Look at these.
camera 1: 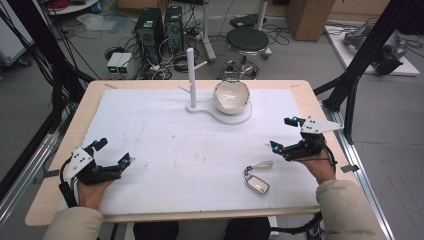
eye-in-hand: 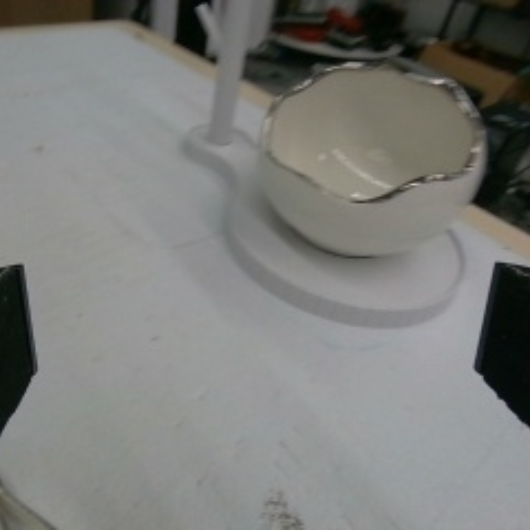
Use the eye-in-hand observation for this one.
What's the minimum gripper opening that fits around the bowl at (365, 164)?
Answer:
I'd estimate 124 mm.
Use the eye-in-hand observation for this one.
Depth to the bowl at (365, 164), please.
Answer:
Somewhere near 343 mm.
